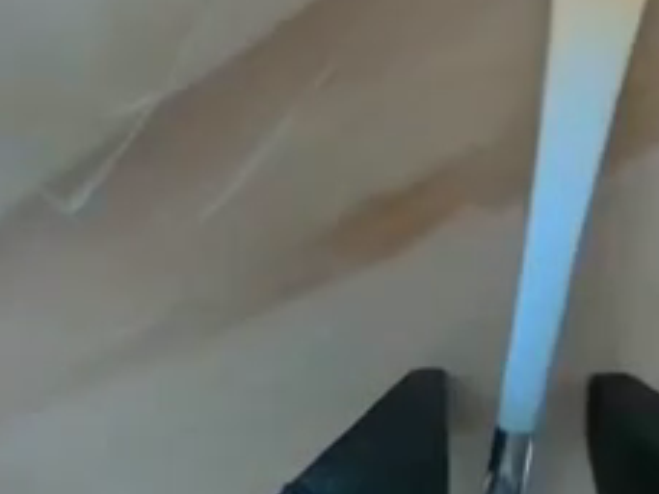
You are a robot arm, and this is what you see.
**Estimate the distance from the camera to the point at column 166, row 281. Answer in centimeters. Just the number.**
10.4

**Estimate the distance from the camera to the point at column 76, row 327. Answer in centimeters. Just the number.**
11.1

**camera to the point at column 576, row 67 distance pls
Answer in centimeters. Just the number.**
7.7

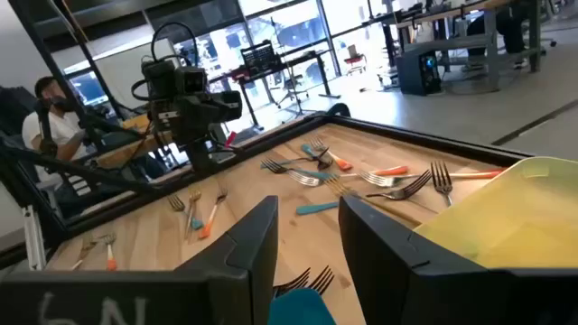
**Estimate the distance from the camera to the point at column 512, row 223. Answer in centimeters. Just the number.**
30.2

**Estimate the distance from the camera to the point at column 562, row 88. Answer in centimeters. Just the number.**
244.4

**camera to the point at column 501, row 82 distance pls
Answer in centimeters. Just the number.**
292.3

